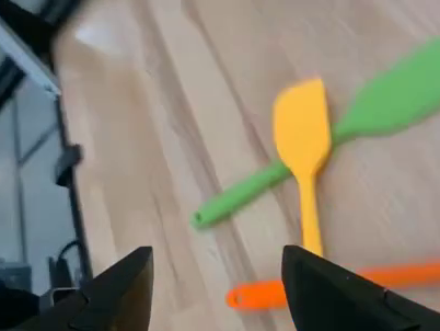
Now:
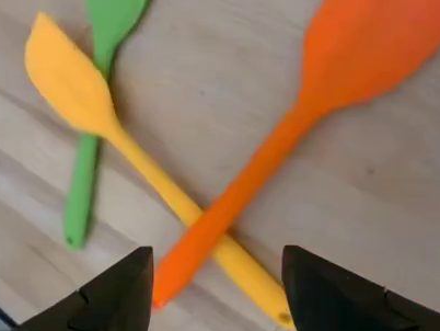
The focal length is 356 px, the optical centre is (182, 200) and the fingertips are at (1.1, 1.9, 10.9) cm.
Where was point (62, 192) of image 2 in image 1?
[221, 186]
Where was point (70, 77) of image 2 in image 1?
[307, 125]
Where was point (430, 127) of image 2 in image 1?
out of view
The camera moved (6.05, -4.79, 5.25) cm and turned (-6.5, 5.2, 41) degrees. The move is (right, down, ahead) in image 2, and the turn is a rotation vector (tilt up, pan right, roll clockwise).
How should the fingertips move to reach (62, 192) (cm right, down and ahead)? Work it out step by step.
Match in image 1: (221, 186)
Lens distortion: small
With the camera's turn undone = (221, 186) rotated by (6.5, -5.2, -41) degrees = (159, 137)
Disparity in x = 159 - 62 = 97 px
Pixels from centre = 159 - 182 = -23 px
Depth = (focal length * move right - pixels from centre * move ahead) / disparity = (356 * 6.05 - (-23) * 5.25) / 97 = (2153.8 - (-120.75)) / 97 = 2274.55 / 97 = 23.4 cm
Right of the camera = (x - centre x) * depth / focal length = (62 - 182) * 23.4 / 356 = -7.9 cm
Down from the camera = (y - centre y) * depth / focal length = (192 - 200) * 23.4 / 356 = -0.5 cm
From the fingertips = (right, down, depth) - fingertips = (-7.9, -0.5, 23.4) - (1.1, 1.9, 10.9) = (-9.0, -2.4, 12.5) cm
Between the fingers? no
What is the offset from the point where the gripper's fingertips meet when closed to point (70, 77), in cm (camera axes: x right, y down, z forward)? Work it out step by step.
Match in image 1: (307, 125)
Lens distortion: small
With the camera's turn undone = (307, 125) rotated by (6.5, -5.2, -41) degrees = (184, 32)
Disparity in x = 184 - 70 = 114 px
Pixels from centre = 184 - 182 = 2 px
Depth = (focal length * move right - pixels from centre * move ahead) / disparity = (356 * 6.05 - 2 * 5.25) / 114 = (2153.8 - 10.5) / 114 = 2143.3 / 114 = 18.8 cm
Right of the camera = (x - centre x) * depth / focal length = (70 - 182) * 18.8 / 356 = -5.9 cm
Down from the camera = (y - centre y) * depth / focal length = (77 - 200) * 18.8 / 356 = -6.5 cm
From the fingertips = (right, down, depth) - fingertips = (-5.9, -6.5, 18.8) - (1.1, 1.9, 10.9) = (-7.0, -8.4, 7.9) cm
Between the fingers? no
